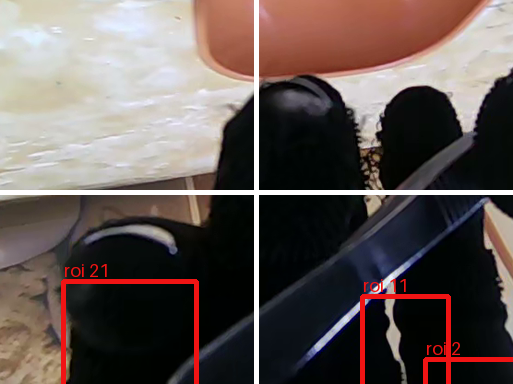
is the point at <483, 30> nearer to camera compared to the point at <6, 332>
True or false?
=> True
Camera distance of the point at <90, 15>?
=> Approx. 20.1 cm
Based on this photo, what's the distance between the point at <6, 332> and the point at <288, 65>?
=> Approx. 32.2 cm
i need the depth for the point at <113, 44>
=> Approx. 22.3 cm
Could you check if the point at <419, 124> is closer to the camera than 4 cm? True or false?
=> False
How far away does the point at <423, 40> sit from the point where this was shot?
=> Approx. 17.8 cm
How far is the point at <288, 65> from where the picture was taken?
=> Approx. 18.5 cm
